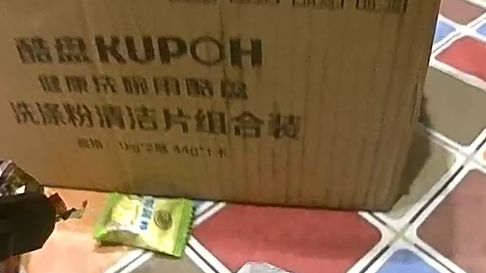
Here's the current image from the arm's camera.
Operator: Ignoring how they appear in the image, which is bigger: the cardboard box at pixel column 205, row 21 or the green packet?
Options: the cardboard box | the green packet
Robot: the cardboard box
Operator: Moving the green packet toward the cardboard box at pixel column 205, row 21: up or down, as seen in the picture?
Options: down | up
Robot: up
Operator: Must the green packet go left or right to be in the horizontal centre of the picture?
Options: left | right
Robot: right
